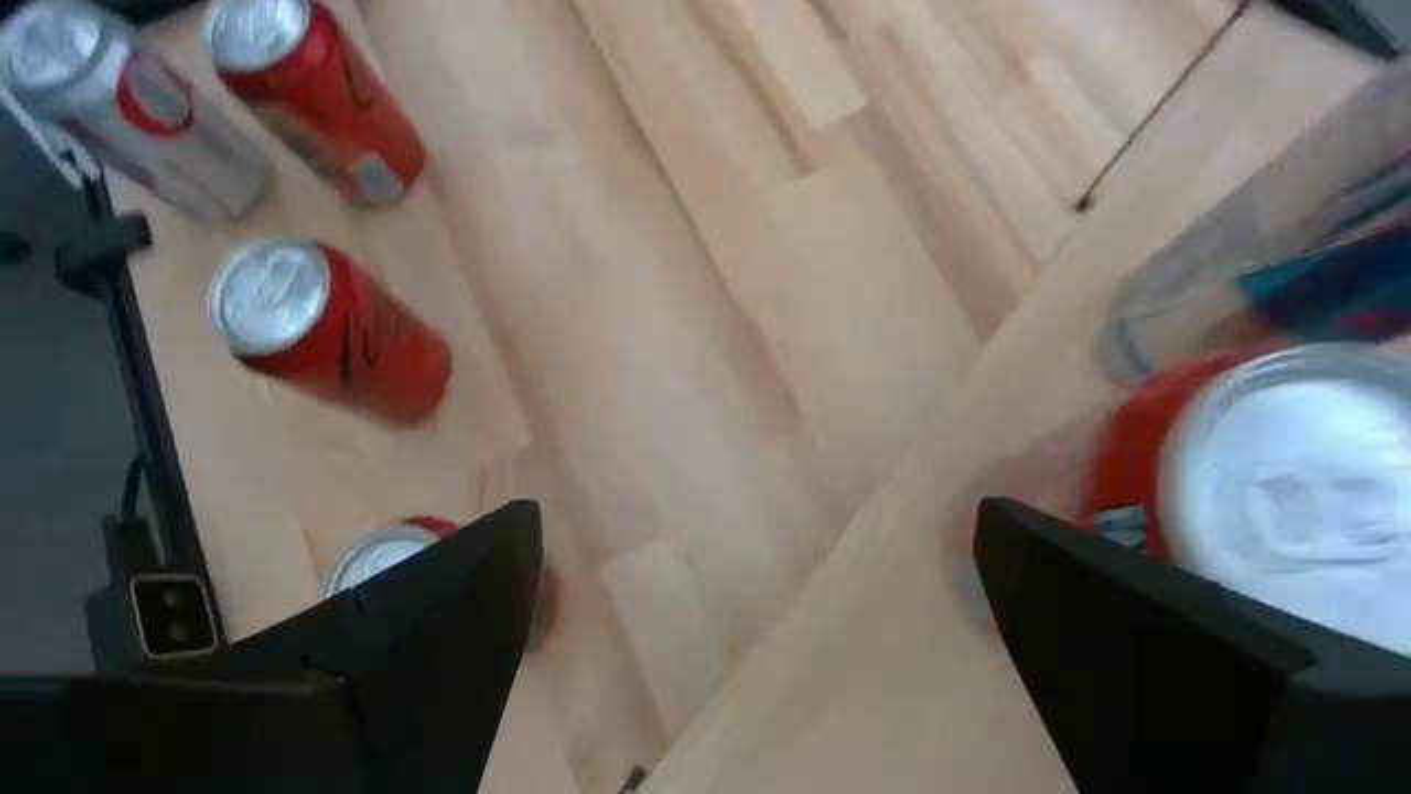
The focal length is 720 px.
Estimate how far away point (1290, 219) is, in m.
0.158
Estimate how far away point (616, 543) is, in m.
0.383
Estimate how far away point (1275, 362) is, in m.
0.115
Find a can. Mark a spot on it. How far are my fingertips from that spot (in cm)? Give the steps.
Where the fingertips would meet: at (768, 524), depth: about 10.9 cm
Can: at (292, 65), depth: about 34.4 cm
Ahead = object depth - fingertip depth = 34.4 - 10.9 = 23.5 cm
Right of the fingertips: about -20.8 cm
Down from the fingertips: about -18.2 cm
Distance = sqrt(ahead^2 + right^2 + down^2) = sqrt(23.5^2 + (-20.8)^2 + (-18.2)^2) = 36.3 cm
